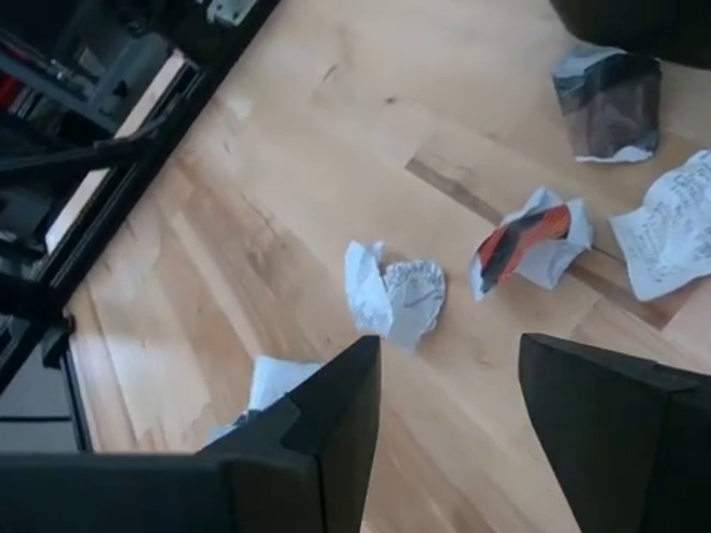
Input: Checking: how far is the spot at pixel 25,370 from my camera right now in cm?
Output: 61.9 centimeters
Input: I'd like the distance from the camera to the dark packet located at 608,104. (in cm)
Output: 23.3 centimeters
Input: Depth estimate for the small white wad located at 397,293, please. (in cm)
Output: 26.5 centimeters
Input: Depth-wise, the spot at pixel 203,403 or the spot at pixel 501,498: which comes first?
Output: the spot at pixel 501,498
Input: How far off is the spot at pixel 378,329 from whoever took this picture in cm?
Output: 28.7 centimeters
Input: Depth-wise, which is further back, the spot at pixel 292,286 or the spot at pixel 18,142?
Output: the spot at pixel 18,142
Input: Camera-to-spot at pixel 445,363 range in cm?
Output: 26.3 centimeters
